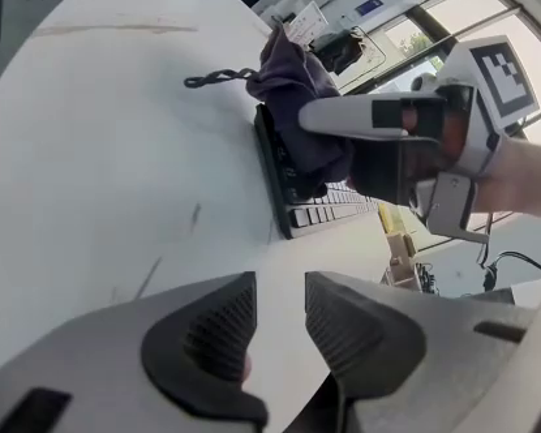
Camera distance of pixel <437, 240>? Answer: 213.2 centimetres
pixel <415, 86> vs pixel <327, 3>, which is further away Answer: Pixel <327, 3>
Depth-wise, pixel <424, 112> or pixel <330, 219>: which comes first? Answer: Pixel <424, 112>
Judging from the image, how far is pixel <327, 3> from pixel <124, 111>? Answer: 473.7 centimetres
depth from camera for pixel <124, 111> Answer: 8.5 centimetres
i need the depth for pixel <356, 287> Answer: 8.5 centimetres
